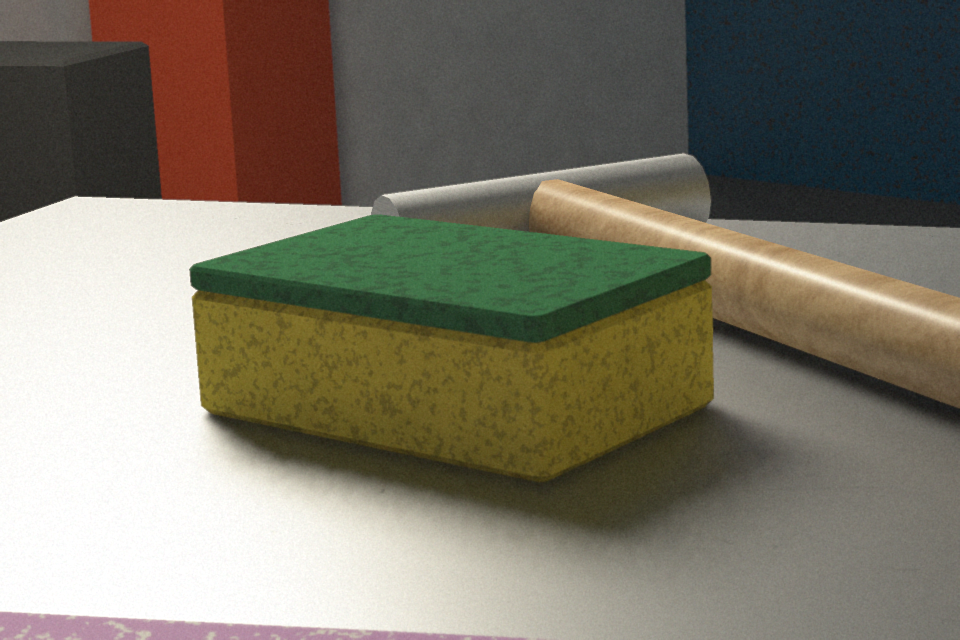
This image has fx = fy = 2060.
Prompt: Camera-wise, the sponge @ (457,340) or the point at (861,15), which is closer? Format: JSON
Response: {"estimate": "sponge @ (457,340)"}

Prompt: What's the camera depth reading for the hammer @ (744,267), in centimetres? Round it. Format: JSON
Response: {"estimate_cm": 54}

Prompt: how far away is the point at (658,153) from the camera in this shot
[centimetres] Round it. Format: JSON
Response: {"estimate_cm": 442}

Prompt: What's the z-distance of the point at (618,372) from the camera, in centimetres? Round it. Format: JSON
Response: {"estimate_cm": 46}

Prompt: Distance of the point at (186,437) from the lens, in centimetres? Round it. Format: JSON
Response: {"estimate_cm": 49}

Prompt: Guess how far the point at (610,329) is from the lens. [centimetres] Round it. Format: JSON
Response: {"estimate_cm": 46}

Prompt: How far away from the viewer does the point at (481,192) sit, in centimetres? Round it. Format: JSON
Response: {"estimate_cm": 64}

